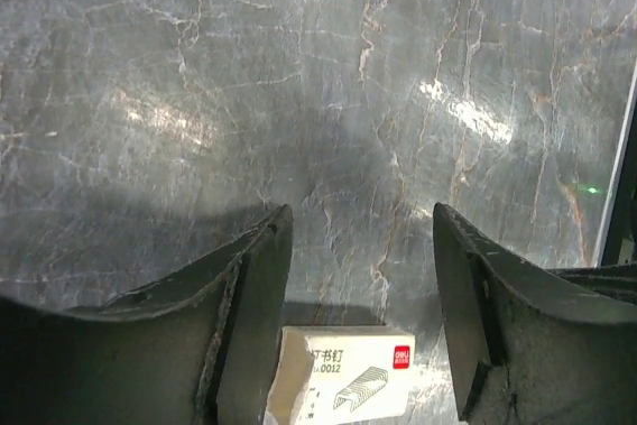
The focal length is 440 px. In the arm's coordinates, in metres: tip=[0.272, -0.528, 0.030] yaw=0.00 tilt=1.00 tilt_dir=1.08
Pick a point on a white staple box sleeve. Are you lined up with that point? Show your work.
White staple box sleeve: at (342, 386)
Spot straight below the gripper: (328, 208)
Offset right in the picture ~ -0.004 m
Offset up in the picture ~ -0.060 m
Picture right, in the arm's axes = (cos(yaw), sin(yaw)) = (cos(0.00), sin(0.00)) = (1.000, 0.000)
Picture up, in the arm's axes = (-sin(yaw), cos(yaw)) = (0.000, 1.000)
Move = offset right * picture right + offset up * picture up = -0.004 * (1.000, 0.000) + (-0.060) * (0.000, 1.000) = (-0.004, -0.060) m
New position = tip + move = (0.272, -0.528) + (-0.004, -0.060) = (0.268, -0.588) m
Distance to move = sqrt((-0.004)**2 + (-0.060)**2) = 0.060 m
Lined up (within 0.02 m)? 0.060 >= 0.02, so no
